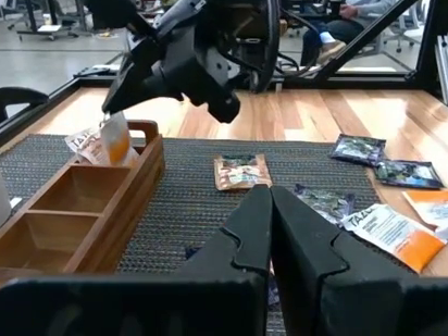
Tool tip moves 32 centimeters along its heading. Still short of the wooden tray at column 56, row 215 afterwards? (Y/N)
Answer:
N
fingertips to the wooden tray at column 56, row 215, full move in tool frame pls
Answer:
The gripper should go 0.171 meters to the left, 0.105 meters down and 0.164 meters forward.
